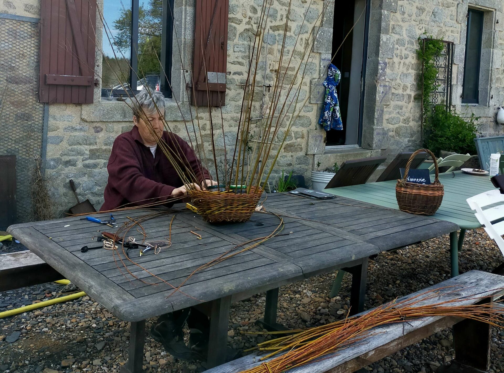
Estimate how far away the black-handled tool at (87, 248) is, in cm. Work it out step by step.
Edges: (80, 251), (102, 245)
Actual size across the view ≈ 9.0 cm
Apparent size = sqrt((102 - 80)^2 + (251 - 245)^2) = 23 px
Focal length ≈ 540 px
Distance from the camera = focal length * actual size / apparent size = 540 * 9.0 / 23 = 211.3 cm
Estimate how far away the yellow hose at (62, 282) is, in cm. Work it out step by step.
Edges: (54, 281), (70, 282)
Actual size across the view ≈ 10.9 cm
Apparent size = sqrt((70 - 54)^2 + (282 - 281)^2) = 16 px
Distance from the camera = focal length * actual size / apparent size = 540 * 10.9 / 16 = 367.9 cm
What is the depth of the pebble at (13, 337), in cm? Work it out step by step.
Edges: (6, 341), (20, 332)
Actual size across the view ≈ 9.4 cm
Apparent size = sqrt((20 - 6)^2 + (341 - 332)^2) = 17 px
Distance from the camera = focal length * actual size / apparent size = 540 * 9.4 / 17 = 298.6 cm
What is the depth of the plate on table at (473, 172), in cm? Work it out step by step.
Edges: (460, 169), (488, 173)
Actual size across the view ≈ 24.4 cm
Apparent size = sqrt((488 - 460)^2 + (173 - 169)^2) = 28 px
Distance from the camera = focal length * actual size / apparent size = 540 * 24.4 / 28 = 470.6 cm
